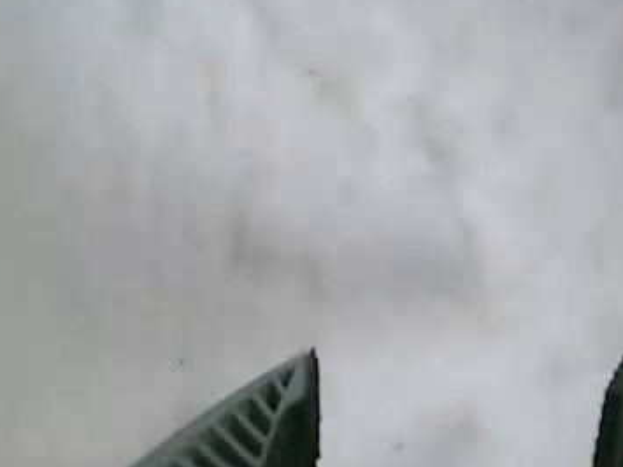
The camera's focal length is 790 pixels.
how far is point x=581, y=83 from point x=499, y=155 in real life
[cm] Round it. 2
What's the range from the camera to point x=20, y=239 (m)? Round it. 0.17
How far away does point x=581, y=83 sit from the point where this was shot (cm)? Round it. 15
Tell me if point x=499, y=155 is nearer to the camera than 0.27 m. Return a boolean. True
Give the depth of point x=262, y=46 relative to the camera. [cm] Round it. 16
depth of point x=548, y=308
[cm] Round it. 15
